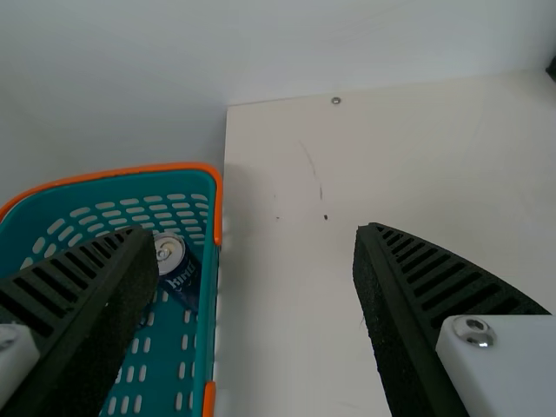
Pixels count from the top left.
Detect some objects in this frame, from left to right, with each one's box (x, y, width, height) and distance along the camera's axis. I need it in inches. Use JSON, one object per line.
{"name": "teal plastic basket", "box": [0, 163, 222, 254], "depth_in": 18.5}
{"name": "dark blue soda can", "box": [154, 232, 48, 81], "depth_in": 15.2}

